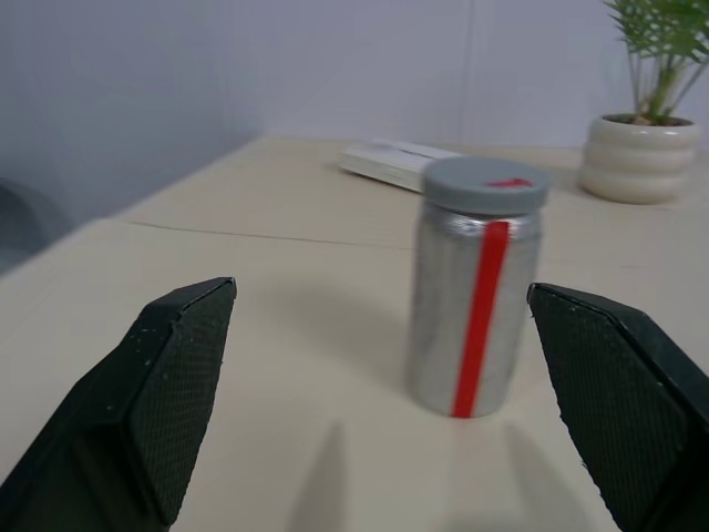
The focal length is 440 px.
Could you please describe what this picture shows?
A silver container with a grey lid and a red stripe stands on a pale tabletop between two dark gripper fingers, with a white box-like object and a green plant in a white pot behind it.
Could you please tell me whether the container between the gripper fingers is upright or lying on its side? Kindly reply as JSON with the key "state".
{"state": "upright"}
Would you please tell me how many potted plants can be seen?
There is one potted plant in view.
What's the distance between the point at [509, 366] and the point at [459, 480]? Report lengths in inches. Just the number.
2
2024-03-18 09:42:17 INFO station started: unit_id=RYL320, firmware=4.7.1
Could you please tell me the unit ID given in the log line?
The unit ID is RYL320.
